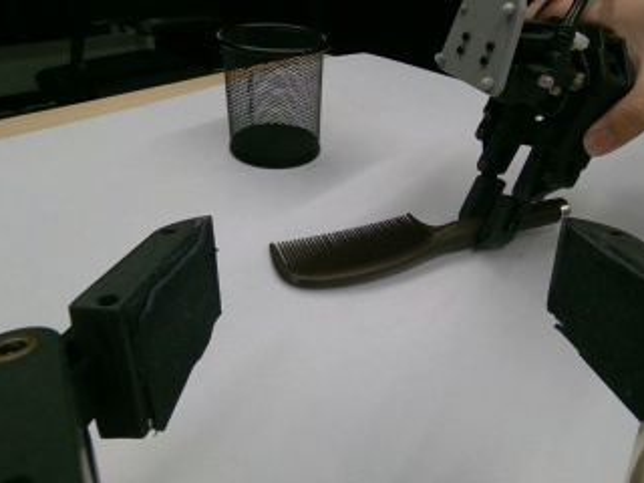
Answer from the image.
I'm trying to tell which is farther from the camera, point [1, 355] or the comb at [363, 248]. Answer: The comb at [363, 248]
From the viewpoint of this shot, is point [397, 413] under 0.33 m away? Write 1 for yes and 0 for no. Answer: 1
depth from camera for point [204, 361]
Measure in meters. Answer: 0.217 m
Which is the closer of the two, point [105, 333] or point [276, 266]? Answer: Point [105, 333]
depth check: point [453, 274] beyond point [606, 419]? Write 1 for yes and 0 for no. Answer: 1
